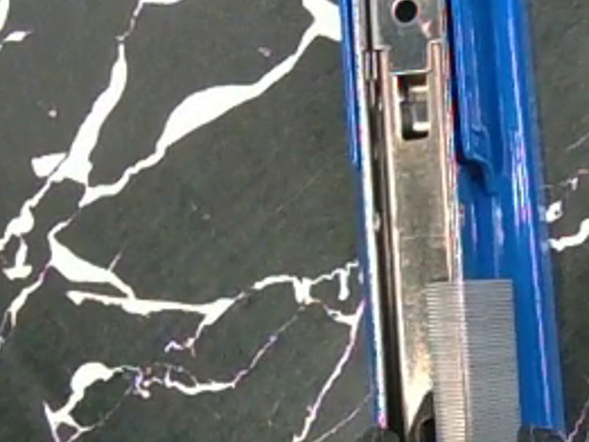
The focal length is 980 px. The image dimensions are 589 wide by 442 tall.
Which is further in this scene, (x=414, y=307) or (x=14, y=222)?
(x=14, y=222)

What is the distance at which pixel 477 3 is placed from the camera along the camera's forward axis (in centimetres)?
16.6

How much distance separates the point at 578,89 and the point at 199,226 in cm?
8.0

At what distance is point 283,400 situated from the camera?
19.8 centimetres

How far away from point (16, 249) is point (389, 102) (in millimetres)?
97

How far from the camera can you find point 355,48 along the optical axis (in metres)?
0.168

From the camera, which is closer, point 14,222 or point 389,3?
point 389,3

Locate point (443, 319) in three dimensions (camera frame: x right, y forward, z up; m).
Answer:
(0.024, 0.156, -0.016)

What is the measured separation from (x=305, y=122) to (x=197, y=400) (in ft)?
0.197

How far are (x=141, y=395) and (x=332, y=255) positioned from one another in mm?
51

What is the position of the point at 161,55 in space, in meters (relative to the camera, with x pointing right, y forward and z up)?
(-0.025, 0.211, 0.033)

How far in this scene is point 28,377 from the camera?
221 mm

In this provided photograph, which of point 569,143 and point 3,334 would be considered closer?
point 569,143

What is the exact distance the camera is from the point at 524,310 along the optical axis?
0.171m

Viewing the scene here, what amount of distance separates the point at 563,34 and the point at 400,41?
0.116 ft

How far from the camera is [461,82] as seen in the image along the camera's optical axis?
161mm

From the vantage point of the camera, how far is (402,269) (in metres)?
0.162

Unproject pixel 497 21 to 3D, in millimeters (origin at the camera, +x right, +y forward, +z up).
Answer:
(35, 170, 34)

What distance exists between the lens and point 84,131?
0.713ft

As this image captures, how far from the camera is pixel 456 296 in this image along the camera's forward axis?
0.508 feet
